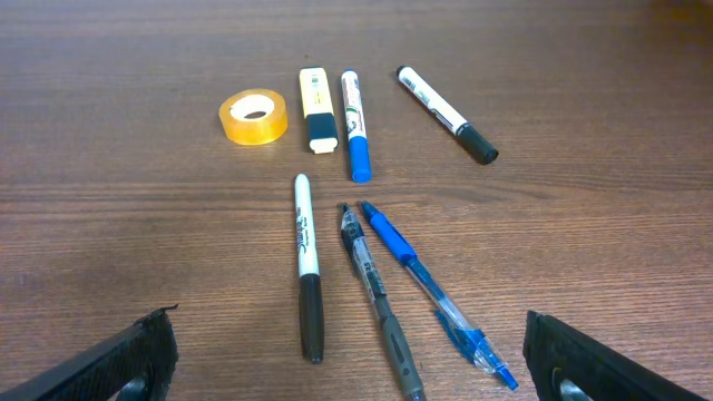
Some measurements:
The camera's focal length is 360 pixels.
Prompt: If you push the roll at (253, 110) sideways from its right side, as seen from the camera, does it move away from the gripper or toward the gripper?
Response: away from the gripper

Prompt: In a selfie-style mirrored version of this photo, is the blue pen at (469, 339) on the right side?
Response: no

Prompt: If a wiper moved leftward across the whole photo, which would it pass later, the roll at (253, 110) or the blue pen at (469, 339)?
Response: the roll

